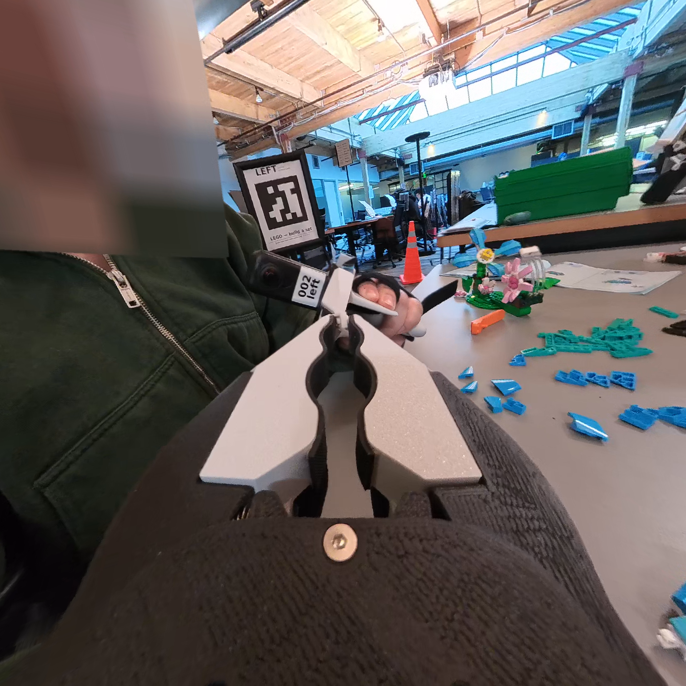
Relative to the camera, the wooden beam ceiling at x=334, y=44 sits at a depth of 161.9 in.
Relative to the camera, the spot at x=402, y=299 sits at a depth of 10.3 in.
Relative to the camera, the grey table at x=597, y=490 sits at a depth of 6.8 in.
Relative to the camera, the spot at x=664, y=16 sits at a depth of 170.0 in.
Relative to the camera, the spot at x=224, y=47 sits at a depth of 130.2 in.
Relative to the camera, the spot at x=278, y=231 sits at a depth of 40.3 in.
